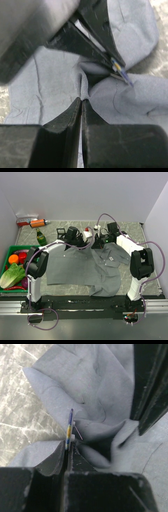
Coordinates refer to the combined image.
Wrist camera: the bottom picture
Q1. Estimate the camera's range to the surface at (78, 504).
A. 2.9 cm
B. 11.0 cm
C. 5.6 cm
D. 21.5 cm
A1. A

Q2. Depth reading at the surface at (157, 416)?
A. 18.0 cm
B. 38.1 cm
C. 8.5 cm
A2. C

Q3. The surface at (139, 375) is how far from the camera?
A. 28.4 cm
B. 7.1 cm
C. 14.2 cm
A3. B

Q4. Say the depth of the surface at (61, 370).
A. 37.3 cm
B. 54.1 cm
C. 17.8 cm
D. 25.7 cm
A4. D

